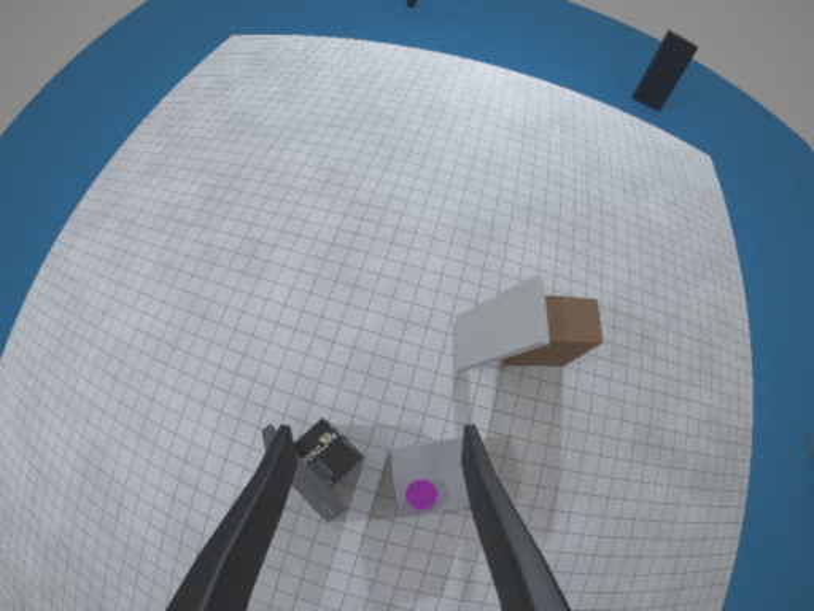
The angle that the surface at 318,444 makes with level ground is 0°.
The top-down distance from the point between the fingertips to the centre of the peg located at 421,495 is 49 mm.
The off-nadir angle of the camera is 23°.
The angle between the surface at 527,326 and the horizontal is 63°.
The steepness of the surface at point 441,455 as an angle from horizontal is 0°.
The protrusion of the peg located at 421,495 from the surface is 9 mm.
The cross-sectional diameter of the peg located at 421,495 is 26 mm.
